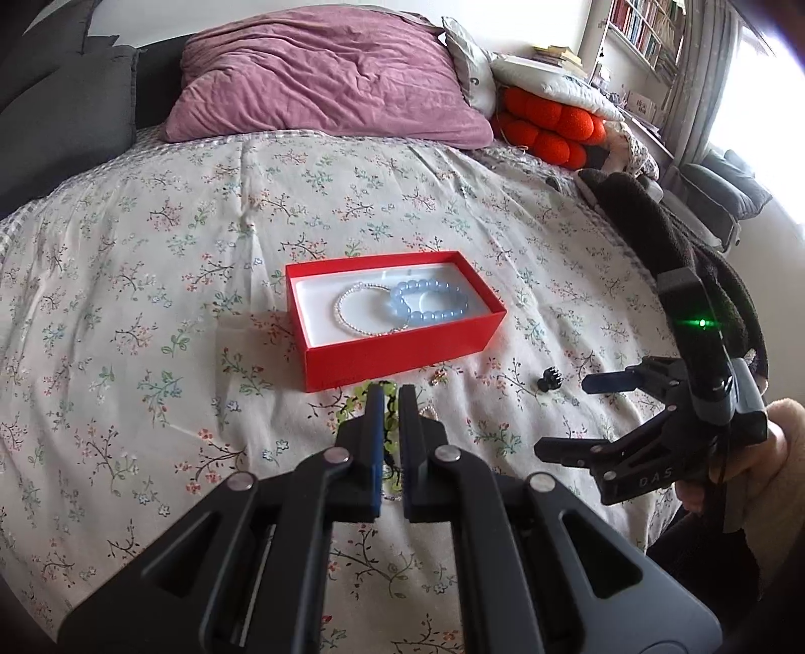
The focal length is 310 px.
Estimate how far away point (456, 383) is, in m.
0.269
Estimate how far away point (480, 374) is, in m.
0.279
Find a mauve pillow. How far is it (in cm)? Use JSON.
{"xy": [342, 71], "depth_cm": 54.4}
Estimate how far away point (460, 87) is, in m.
0.697
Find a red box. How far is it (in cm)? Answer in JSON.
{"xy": [373, 357], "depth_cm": 23.2}
